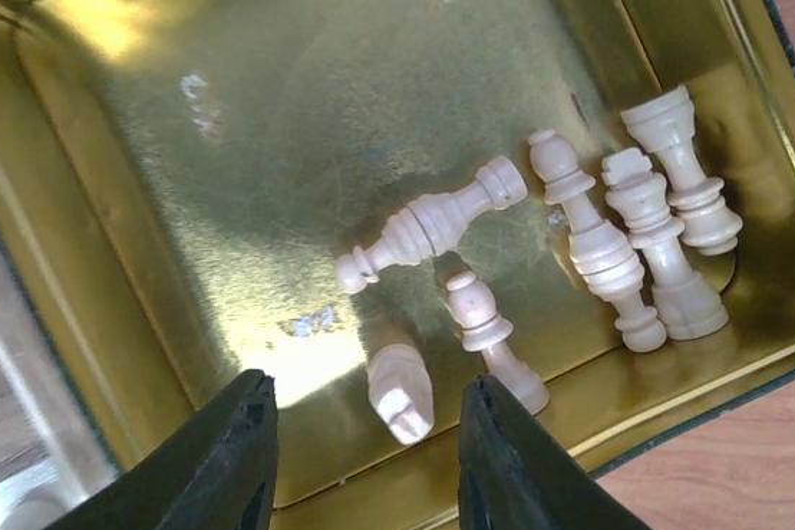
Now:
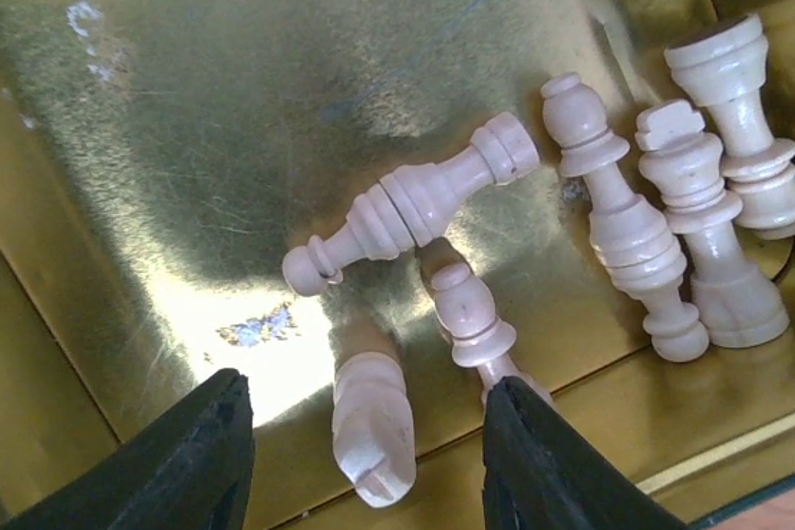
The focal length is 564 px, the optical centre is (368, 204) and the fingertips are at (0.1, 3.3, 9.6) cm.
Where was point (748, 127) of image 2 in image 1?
[685, 167]
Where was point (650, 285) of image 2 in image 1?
[616, 288]
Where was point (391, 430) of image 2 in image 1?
[415, 389]
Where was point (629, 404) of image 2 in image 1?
[605, 385]
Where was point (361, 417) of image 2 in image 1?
[393, 376]
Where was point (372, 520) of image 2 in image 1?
[400, 474]
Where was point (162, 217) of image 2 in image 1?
[241, 233]
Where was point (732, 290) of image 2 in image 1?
[680, 293]
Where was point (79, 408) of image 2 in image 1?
[170, 380]
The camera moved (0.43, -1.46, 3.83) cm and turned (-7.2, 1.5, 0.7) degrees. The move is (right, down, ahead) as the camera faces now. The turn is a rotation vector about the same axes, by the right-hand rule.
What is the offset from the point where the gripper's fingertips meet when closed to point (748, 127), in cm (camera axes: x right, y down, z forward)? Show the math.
Same point in image 1: (685, 167)
Lens distortion: small
With the camera's turn undone = (685, 167) rotated by (7.2, -1.5, -0.7) degrees = (670, 92)
Disparity in x = 670 - 748 = -78 px
Pixels from centre = 670 - 368 = 302 px
Depth = (focal length * move right - pixels from centre * move ahead) / disparity = (564 * 0.43 - 302 * 3.83) / (-78) = (242.52 - 1156.66) / (-78) = -914.14 / (-78) = 11.7 cm
Right of the camera = (x - centre x) * depth / focal length = (748 - 368) * 11.7 / 564 = 7.9 cm
Down from the camera = (y - centre y) * depth / focal length = (127 - 204) * 11.7 / 564 = -1.6 cm
Offset = (right, down, depth) - fingertips = (7.9, -1.6, 11.7) - (0.1, 3.3, 9.6) = (7.8, -4.9, 2.1) cm
Is that point where the fingertips would close? no
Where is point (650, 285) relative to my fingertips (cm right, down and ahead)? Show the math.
Same point in image 1: (616, 288)
Lens distortion: small
With the camera's turn undone = (616, 288) rotated by (7.2, -1.5, -0.7) degrees = (597, 213)
Disparity in y = 213 - 285 = -72 px
Pixels from centre = 213 - 204 = 9 px
Depth = (focal length * move down - pixels from centre * move ahead) / disparity = (564 * (-1.46) - 9 * 3.83) / (-72) = (-823.44 - 34.47) / (-72) = -857.91 / (-72) = 11.9 cm
Right of the camera = (x - centre x) * depth / focal length = (650 - 368) * 11.9 / 564 = 6.0 cm
Down from the camera = (y - centre y) * depth / focal length = (285 - 204) * 11.9 / 564 = 1.7 cm
Offset = (right, down, depth) - fingertips = (6.0, 1.7, 11.9) - (0.1, 3.3, 9.6) = (5.9, -1.6, 2.3) cm
Is that point where the fingertips would close? no
